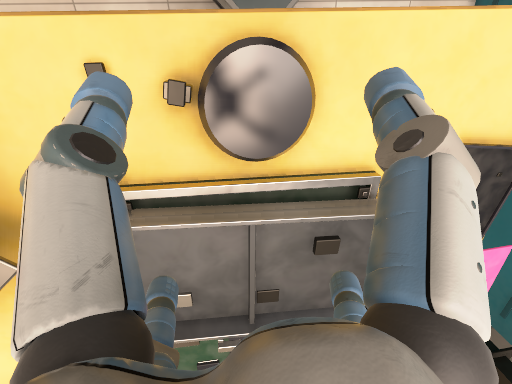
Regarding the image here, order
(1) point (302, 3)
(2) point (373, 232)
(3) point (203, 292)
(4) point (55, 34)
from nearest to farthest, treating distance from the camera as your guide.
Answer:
(2) point (373, 232)
(4) point (55, 34)
(3) point (203, 292)
(1) point (302, 3)

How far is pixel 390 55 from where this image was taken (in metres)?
0.331

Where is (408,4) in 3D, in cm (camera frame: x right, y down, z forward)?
(58.5, -72.0, 97.1)

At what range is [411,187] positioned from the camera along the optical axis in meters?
0.063

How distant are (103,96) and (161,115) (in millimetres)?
238

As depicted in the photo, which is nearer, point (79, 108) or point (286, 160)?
point (79, 108)

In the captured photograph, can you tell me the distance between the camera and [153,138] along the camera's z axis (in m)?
0.335

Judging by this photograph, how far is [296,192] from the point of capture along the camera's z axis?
39.3 cm

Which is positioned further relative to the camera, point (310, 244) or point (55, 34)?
point (310, 244)

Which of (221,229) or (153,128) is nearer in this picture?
(153,128)

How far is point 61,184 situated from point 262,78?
0.265 meters

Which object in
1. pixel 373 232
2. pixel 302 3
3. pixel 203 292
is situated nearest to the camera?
pixel 373 232

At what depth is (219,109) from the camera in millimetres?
296

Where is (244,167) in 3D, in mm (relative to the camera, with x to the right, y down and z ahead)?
(-17, -36, 374)

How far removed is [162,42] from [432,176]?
1.042 feet

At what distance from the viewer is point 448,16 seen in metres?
0.319

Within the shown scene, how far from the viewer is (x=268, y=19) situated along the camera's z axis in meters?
0.292

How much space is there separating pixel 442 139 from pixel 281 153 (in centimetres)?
27.6

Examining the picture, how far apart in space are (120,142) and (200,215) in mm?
255

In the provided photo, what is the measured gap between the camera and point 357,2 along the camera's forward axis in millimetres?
943

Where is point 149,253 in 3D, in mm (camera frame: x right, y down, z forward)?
(-160, 92, 380)

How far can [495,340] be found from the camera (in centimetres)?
132.5

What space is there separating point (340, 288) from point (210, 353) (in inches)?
20.05
